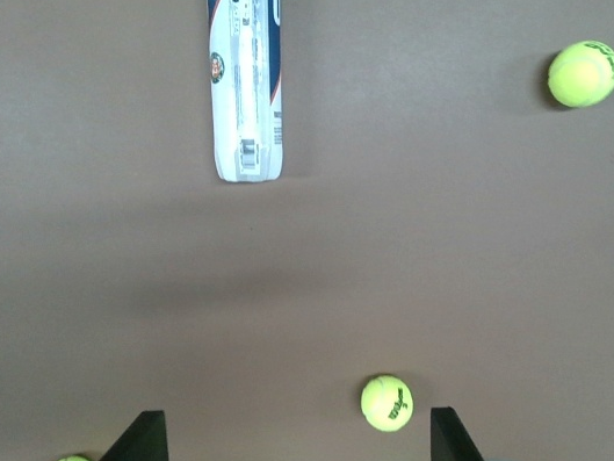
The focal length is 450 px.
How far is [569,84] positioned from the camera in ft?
1.549

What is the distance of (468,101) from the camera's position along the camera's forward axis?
0.520 metres

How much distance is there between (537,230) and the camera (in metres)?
0.550

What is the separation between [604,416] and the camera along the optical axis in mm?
606

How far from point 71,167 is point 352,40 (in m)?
0.368

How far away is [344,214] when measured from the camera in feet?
1.833

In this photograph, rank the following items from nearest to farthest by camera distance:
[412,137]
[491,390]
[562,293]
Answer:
1. [412,137]
2. [562,293]
3. [491,390]

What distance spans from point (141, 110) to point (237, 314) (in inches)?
10.89

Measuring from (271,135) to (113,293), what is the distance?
307 millimetres

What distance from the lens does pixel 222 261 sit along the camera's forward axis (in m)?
0.581

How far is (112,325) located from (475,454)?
23.10 inches

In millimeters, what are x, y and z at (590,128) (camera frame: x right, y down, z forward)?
(336, -122, 519)

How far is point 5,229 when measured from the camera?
0.584 metres

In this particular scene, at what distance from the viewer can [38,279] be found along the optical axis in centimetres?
59.8

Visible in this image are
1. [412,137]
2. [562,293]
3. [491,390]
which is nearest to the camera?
[412,137]

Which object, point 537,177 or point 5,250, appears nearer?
point 537,177

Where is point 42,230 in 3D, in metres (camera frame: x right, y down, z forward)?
(-0.335, 0.000, 0.582)

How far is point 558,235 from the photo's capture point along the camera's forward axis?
1.805ft

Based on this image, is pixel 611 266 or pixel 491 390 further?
pixel 491 390

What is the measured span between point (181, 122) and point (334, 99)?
18.3 centimetres

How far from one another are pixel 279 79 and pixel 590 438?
2.138ft

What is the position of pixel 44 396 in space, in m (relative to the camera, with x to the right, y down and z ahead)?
(-0.371, 0.236, 0.639)
